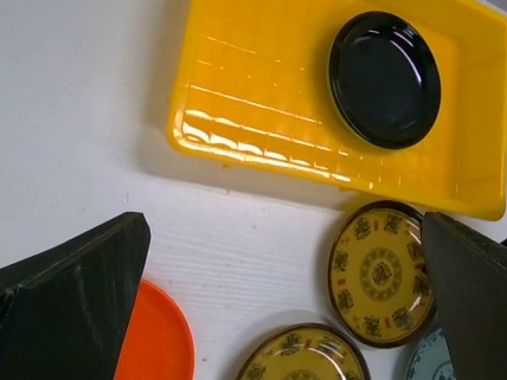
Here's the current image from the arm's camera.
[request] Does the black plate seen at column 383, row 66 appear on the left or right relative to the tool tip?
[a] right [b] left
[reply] a
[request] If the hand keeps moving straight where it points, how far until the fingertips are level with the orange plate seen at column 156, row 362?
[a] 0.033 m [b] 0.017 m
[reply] a
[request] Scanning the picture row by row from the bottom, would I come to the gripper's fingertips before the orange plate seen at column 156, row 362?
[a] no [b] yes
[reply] a
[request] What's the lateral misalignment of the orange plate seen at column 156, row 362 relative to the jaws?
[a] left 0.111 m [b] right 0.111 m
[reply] a
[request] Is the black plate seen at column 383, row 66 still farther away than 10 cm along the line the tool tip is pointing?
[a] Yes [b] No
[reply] a
